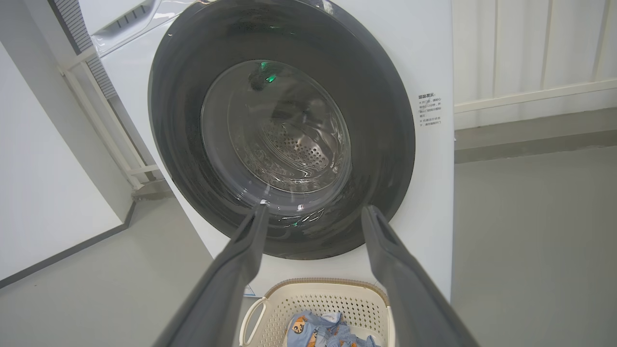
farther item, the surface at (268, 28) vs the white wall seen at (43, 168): The white wall seen at (43, 168)
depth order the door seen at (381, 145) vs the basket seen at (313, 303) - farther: The basket
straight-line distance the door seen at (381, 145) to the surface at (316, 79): 136 mm
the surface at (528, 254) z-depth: 615 mm
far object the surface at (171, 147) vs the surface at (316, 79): The surface at (171, 147)
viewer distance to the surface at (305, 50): 321 mm
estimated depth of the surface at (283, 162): 506 mm
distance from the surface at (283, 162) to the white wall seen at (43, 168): 1624 mm
